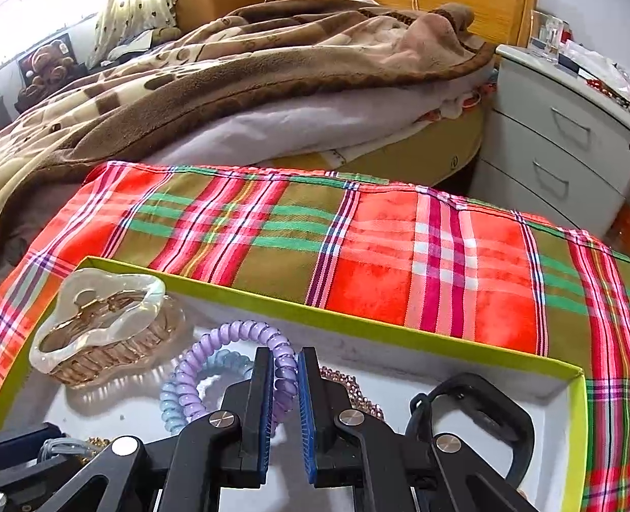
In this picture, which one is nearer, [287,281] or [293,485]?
[293,485]

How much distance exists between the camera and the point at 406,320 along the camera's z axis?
0.150 m

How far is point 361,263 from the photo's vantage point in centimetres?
17.1

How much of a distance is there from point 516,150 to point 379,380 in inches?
28.43

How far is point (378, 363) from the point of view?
13.2 centimetres

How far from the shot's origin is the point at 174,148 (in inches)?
14.86

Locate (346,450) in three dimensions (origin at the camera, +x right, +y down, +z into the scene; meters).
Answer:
(0.009, 0.049, 0.068)

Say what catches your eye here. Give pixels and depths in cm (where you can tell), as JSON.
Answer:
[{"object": "lilac spiral coil hair tie", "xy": [229, 345]}, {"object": "black wristband", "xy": [473, 416], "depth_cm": 11.9}]

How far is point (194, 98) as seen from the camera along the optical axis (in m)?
0.392

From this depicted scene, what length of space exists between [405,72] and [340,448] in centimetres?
56.0

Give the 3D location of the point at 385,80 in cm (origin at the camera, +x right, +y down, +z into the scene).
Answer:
(11.9, -28.0, 43.5)

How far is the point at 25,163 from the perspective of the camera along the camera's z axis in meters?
0.427

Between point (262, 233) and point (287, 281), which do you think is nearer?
point (287, 281)

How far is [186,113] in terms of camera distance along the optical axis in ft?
1.265

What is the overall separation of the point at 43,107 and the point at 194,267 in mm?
1372

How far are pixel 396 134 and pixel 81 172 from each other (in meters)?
0.516

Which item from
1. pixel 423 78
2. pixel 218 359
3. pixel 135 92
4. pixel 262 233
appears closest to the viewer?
pixel 218 359

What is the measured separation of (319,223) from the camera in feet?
0.638
